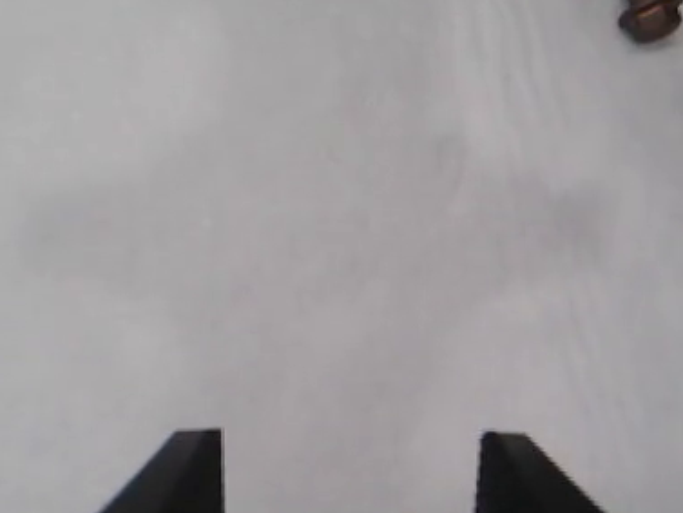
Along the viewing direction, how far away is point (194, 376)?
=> Roughly 27.3 centimeters
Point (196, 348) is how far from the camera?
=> Roughly 27.5 centimeters
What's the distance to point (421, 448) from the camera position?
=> Roughly 27.5 centimeters
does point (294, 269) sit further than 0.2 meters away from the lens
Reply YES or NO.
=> YES
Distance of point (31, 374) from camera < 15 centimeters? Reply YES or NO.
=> NO
